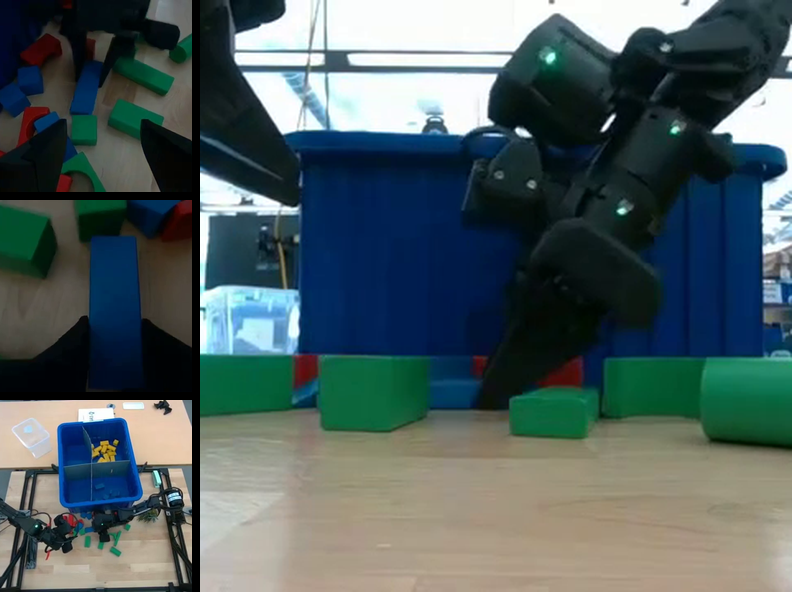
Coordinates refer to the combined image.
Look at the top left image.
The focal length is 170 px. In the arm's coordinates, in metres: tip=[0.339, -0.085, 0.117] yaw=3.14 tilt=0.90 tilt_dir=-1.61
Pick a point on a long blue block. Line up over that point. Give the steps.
Long blue block: at (88, 91)
Where the gripper would land: (94, 163)
Error right in the picture: about -0.009 m
Error up in the picture: about 0.089 m
Picture right, in the arm's axes = (cos(yaw), sin(yaw)) = (cos(3.14), sin(3.14)) = (-1.000, 0.002)
Picture up, in the arm's axes = (-sin(yaw), cos(yaw)) = (-0.002, -1.000)
Move = error right * picture right + error up * picture up = -0.009 * (-1.000, 0.002) + 0.089 * (-0.002, -1.000) = (0.009, -0.089) m
Goal = tip + move = (0.339, -0.085) + (0.009, -0.089) = (0.348, -0.174) m
Length of the move = sqrt(0.009^2 + (-0.089)^2) = 0.089 m
Lined up already (within 0.02 m)? 0.089 >= 0.02, so no
